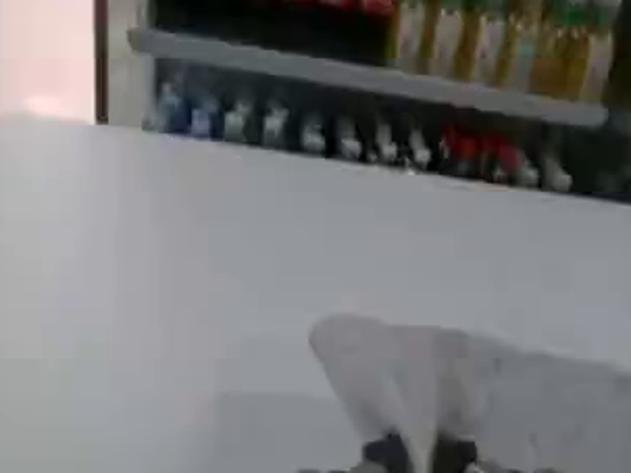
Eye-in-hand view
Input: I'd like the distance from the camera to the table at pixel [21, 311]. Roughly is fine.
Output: Approximately 0.3 m.
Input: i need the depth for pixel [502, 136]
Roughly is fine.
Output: I'd estimate 1.4 m.
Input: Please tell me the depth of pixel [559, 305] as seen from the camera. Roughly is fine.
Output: It's about 0.4 m away.
